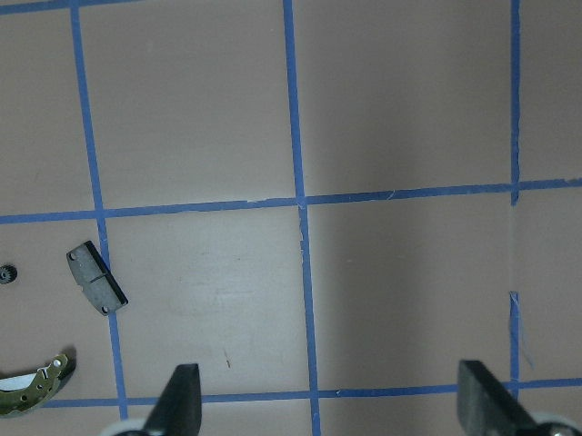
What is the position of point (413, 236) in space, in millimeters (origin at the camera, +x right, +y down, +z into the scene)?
(134, 20, 498)

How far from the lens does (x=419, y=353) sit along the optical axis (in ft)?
1.721

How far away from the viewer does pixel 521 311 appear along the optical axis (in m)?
0.512

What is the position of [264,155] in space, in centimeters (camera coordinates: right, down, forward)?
(-3.9, -7.3, 48.4)

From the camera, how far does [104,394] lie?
542 millimetres

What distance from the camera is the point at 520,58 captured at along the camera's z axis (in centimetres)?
45.4

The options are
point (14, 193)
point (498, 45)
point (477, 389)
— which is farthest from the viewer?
point (14, 193)

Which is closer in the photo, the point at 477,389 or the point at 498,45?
the point at 477,389

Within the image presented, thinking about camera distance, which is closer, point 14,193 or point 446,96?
point 446,96

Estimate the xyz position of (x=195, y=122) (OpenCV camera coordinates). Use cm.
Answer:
(-11.7, -11.0, 47.9)

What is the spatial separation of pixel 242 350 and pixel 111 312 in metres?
0.164

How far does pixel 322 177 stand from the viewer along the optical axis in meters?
0.487

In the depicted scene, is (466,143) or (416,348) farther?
(416,348)

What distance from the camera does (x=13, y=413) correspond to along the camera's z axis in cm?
50.5

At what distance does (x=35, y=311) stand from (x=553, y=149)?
0.643 m

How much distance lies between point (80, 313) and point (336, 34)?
0.448 metres

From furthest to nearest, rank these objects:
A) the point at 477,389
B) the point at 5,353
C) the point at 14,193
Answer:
the point at 5,353, the point at 14,193, the point at 477,389

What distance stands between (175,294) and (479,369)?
0.440 metres

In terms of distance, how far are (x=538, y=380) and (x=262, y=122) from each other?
46.0 cm

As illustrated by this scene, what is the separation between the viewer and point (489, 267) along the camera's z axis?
1.650 feet

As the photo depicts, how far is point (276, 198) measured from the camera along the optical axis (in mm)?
492

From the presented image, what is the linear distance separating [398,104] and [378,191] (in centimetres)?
9.8

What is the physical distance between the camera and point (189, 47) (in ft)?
1.521
